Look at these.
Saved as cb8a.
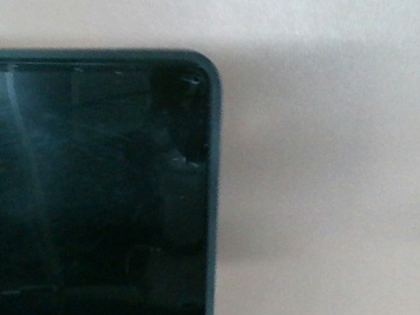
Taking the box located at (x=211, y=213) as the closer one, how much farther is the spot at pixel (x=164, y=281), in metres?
0.10

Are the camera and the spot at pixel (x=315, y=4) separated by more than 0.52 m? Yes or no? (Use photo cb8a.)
no

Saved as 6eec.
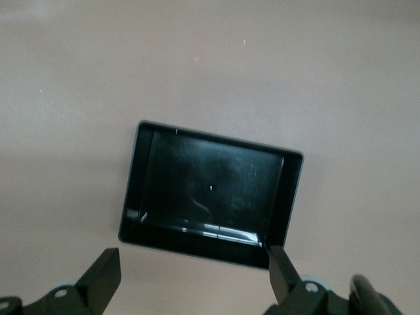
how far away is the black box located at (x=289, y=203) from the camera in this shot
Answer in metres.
0.50

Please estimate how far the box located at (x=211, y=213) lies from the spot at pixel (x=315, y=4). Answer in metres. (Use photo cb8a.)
0.13

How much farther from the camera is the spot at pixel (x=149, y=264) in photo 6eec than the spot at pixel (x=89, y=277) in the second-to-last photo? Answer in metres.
0.28

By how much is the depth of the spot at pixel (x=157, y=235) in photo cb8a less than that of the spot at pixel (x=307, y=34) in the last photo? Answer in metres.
0.25

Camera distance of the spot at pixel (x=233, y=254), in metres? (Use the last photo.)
0.53

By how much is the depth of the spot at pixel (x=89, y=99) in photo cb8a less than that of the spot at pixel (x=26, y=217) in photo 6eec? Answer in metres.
0.31

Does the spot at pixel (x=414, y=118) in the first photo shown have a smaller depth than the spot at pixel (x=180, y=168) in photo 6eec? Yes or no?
yes

